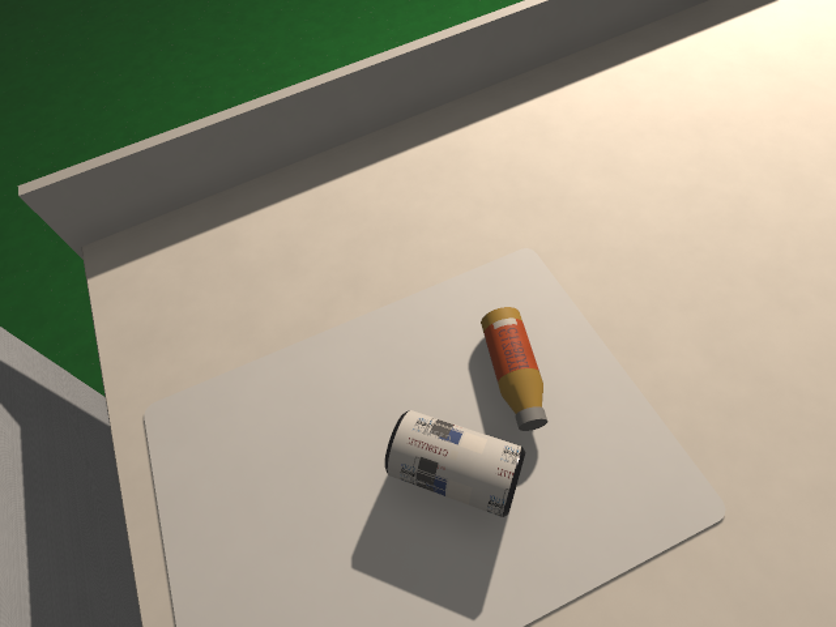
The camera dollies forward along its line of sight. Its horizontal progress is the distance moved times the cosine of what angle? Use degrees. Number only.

57

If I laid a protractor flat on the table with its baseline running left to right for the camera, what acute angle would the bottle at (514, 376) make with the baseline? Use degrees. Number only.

80

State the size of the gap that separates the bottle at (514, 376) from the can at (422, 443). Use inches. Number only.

1

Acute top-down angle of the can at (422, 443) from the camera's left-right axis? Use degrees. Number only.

21

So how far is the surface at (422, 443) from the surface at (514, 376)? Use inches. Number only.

5

